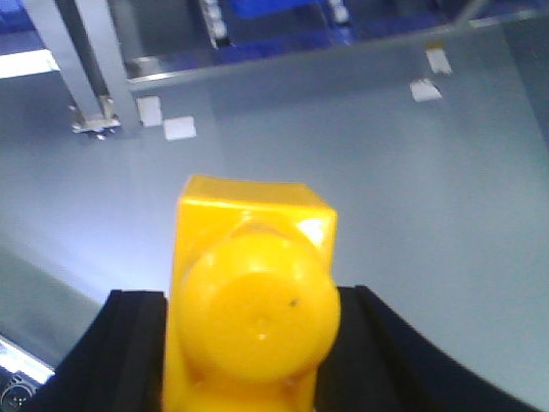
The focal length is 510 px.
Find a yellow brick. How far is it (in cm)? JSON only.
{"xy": [254, 301], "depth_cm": 9.1}
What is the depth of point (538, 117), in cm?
130.7
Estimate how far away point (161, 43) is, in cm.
123.3
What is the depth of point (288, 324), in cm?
9.1
